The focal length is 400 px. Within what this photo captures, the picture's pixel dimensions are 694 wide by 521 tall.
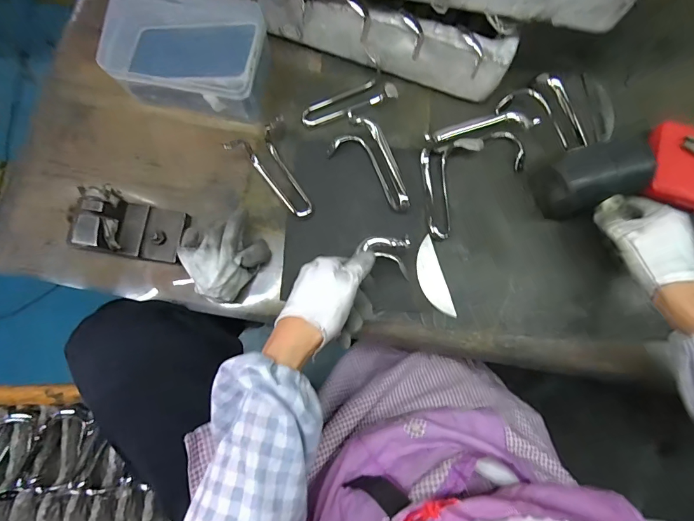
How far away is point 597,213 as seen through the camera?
0.46 m

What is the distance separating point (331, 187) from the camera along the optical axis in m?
0.49

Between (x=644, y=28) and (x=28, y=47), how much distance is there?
1.94m

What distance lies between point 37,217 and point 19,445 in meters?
0.34

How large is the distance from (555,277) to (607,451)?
1083mm

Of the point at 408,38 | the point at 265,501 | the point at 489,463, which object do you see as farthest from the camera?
the point at 408,38

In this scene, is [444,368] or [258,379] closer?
[258,379]

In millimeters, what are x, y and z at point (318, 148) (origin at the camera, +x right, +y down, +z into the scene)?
(-37, -142, 508)

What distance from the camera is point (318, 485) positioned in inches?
17.07

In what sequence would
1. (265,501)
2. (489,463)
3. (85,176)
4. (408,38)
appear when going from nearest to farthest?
(265,501), (489,463), (408,38), (85,176)

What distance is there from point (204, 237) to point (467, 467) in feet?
1.14

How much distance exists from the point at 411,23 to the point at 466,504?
466 mm

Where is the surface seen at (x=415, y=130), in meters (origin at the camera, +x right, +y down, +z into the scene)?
(0.090, -0.170, 0.522)

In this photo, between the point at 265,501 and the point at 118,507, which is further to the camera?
the point at 118,507

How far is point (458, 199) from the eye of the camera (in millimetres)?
508

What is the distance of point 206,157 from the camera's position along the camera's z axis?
51.7 centimetres

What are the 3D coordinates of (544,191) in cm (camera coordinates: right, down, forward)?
(24.7, -8.6, 49.9)

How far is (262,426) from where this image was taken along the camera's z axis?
31.9 cm

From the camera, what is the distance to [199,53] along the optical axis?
47.1cm

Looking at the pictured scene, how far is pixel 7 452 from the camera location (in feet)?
1.90

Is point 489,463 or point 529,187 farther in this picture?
point 529,187

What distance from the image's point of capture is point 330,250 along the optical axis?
1.556 ft

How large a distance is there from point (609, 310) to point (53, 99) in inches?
29.92
